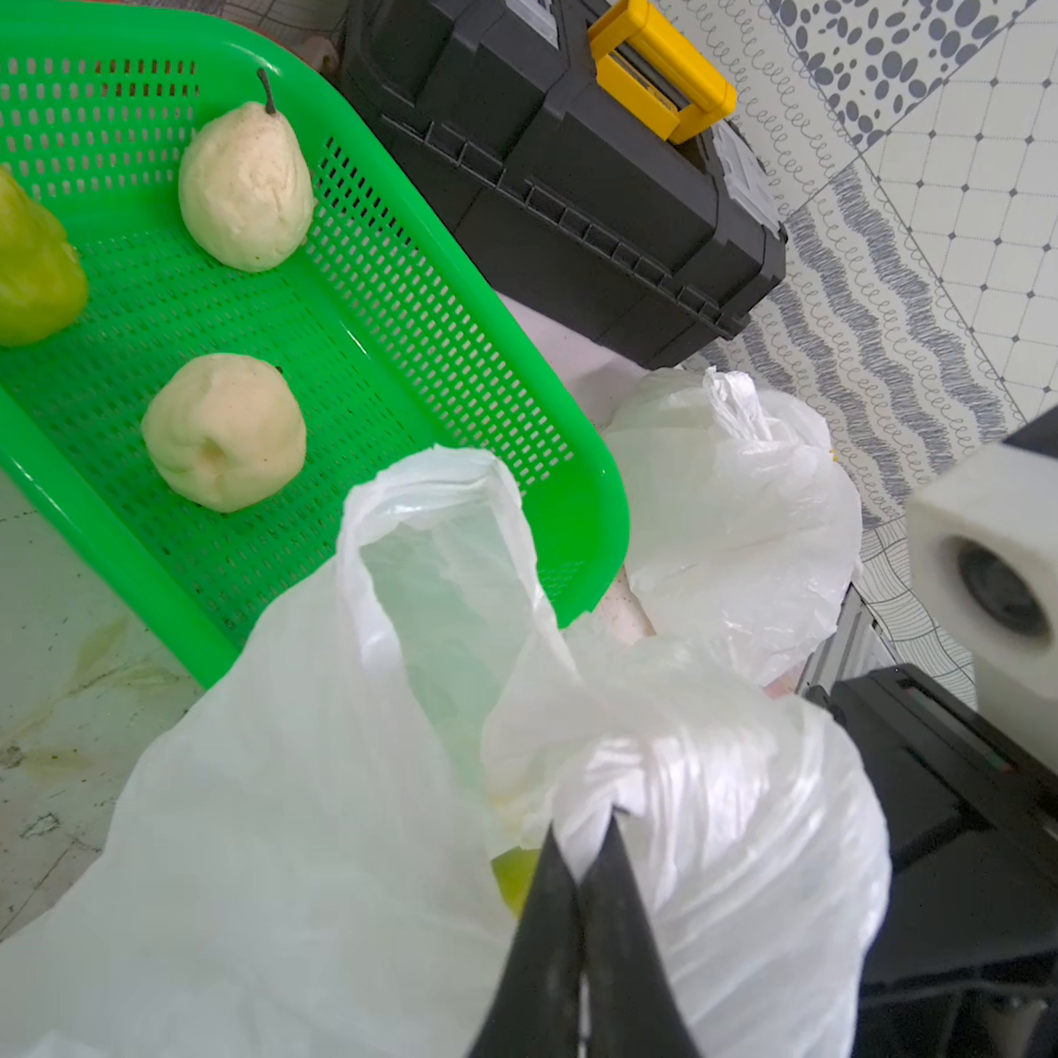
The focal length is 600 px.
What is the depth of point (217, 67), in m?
0.339
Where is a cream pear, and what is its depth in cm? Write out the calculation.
Position in the image: (245, 187)
Opposite edges: (179, 201), (302, 155)
Span in the image = sqrt((302 - 179)^2 + (201 - 155)^2) = 131 px
Real span ≈ 7.3 cm
Distance from the camera = focal length * real span / span in the image = 600 * 7.3 / 131 = 33.4 cm
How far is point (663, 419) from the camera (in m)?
0.509
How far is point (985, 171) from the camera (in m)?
0.574
